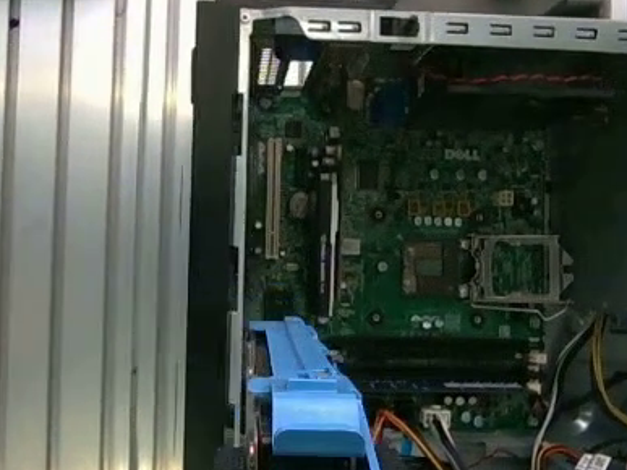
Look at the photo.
**Question:** At what distance from the camera does the spot at (399,276) appear, in m? Format: JSON
**Answer:** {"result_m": 0.473}

**Question:** Find the desk and give the pixel. Format: JSON
**Answer:** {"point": [39, 240]}

**Question:** i need the depth for the spot at (99,444)
Measure in m. Format: JSON
**Answer:** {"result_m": 0.465}

